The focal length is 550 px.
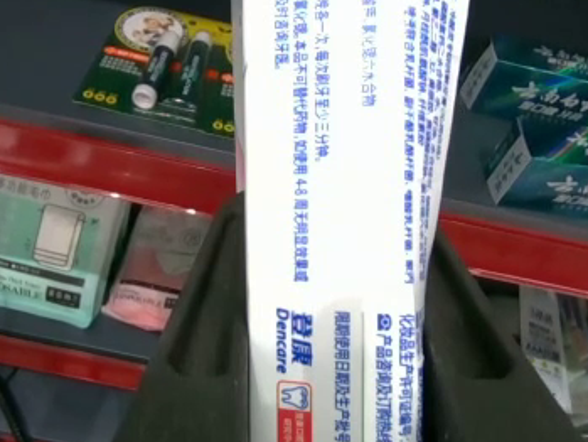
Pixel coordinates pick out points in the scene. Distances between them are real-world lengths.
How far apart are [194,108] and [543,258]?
25.6cm

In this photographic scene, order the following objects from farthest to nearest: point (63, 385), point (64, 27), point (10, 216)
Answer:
point (63, 385) → point (10, 216) → point (64, 27)

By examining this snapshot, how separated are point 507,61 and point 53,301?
1.890 feet

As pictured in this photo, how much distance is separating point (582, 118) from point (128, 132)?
13.08 inches

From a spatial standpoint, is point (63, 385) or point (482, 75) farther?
point (63, 385)

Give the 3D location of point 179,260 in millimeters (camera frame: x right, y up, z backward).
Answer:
(-154, -53, -737)

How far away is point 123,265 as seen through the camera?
0.724m

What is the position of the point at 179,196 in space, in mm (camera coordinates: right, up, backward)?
(-77, 16, -368)

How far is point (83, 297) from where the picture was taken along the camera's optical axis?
2.258 ft

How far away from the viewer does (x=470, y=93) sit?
0.437 m

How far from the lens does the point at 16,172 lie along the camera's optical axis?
0.375 m

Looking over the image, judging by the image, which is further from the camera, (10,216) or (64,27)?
(10,216)

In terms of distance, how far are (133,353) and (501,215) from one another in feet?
1.637

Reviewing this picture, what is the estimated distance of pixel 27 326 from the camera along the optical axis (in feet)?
2.281

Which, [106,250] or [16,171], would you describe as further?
[106,250]

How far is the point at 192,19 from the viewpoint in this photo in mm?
447

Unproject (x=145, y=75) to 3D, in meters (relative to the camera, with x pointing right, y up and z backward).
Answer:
(-0.102, 0.099, -0.380)

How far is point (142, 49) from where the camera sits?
41.4 cm

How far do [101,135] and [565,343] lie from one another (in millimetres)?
632

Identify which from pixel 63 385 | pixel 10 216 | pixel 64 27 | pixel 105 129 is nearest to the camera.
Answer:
pixel 105 129

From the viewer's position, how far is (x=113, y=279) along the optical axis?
720mm

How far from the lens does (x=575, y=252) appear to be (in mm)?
382

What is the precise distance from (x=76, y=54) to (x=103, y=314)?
0.401 meters
